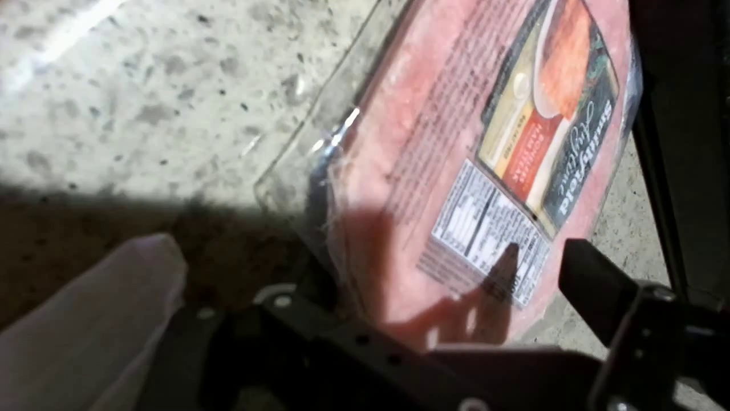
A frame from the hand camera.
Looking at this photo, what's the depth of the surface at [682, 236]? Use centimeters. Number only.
35.5

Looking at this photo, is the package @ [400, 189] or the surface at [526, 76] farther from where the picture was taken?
surface at [526, 76]

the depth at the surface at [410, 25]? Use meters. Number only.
0.143

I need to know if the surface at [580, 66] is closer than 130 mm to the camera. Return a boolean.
false

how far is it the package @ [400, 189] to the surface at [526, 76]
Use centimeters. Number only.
8.1

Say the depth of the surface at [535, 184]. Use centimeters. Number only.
19.2

